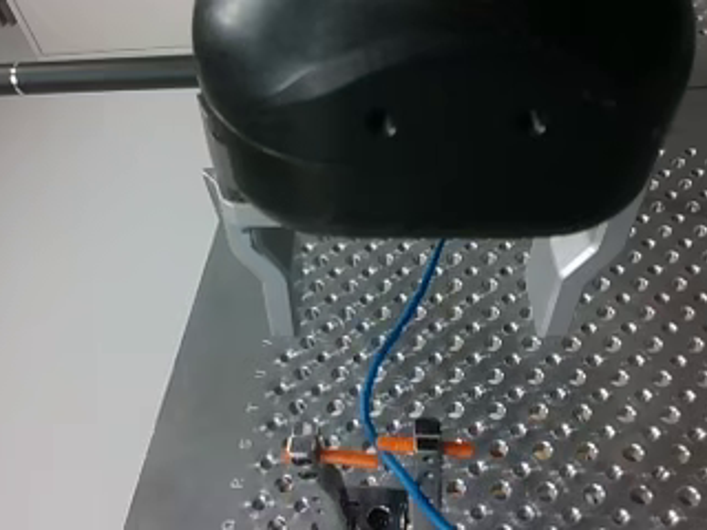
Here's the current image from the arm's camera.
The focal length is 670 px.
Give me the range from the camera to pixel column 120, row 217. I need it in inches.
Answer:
Approximately 59 in.
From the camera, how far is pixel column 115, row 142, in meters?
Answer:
Approximately 1.67 m.
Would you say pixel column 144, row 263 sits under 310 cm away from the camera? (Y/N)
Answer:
Y.
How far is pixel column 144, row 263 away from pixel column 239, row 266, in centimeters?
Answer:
Approximately 105 cm.
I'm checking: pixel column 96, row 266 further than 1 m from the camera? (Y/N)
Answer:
Y.
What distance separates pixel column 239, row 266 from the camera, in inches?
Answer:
Approximately 16 in.
